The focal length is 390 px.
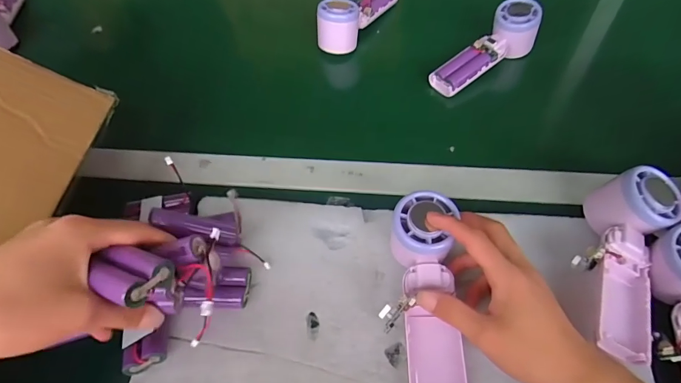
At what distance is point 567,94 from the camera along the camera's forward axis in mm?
779

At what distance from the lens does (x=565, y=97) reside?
78.3cm

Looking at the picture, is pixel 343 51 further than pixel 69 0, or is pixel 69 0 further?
pixel 69 0

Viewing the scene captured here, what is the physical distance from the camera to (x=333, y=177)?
431 millimetres

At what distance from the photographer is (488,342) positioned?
0.903 ft

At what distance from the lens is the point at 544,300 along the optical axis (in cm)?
27.0

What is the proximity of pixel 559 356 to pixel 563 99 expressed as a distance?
2.241ft

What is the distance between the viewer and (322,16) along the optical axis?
1.715 feet

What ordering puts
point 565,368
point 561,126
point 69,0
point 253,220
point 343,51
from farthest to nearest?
point 69,0, point 561,126, point 343,51, point 253,220, point 565,368

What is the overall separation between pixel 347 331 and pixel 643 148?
1.762 feet

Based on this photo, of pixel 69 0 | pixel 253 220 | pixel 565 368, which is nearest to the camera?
pixel 565 368

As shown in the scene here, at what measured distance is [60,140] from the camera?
33.6 cm

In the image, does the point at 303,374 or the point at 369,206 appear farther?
the point at 369,206

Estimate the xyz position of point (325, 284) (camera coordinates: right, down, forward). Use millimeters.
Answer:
(-12, 84, 355)

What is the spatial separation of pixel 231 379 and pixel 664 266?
356 millimetres

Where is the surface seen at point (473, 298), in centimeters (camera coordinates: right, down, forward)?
(11.3, 9.0, 32.8)

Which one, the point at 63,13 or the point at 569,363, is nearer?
the point at 569,363

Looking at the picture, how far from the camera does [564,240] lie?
354 mm

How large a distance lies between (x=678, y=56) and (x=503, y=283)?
0.60m

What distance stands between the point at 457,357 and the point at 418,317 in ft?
0.13

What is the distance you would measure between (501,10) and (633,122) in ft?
1.03

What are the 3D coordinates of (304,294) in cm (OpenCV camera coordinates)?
(-3.1, 9.1, 35.2)

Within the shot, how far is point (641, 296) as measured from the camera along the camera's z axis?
0.30m
